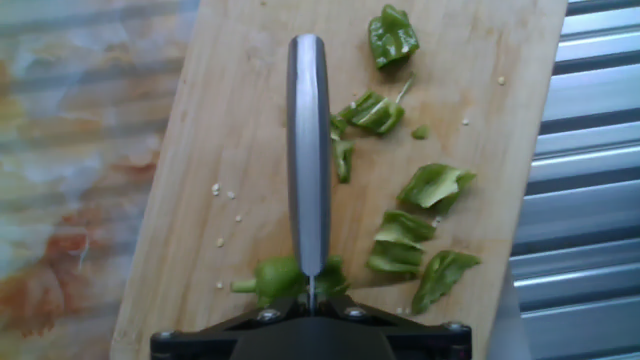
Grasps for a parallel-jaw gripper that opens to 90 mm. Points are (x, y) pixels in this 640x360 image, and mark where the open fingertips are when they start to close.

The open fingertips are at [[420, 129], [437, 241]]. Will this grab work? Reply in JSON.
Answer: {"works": true}

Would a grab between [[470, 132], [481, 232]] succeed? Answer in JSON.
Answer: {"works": false, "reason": "slips"}

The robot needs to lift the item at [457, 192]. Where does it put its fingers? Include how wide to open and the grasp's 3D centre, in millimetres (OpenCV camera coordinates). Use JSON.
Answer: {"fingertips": [[424, 154], [438, 217]], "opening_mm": 42, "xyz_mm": [70, 6, 292]}

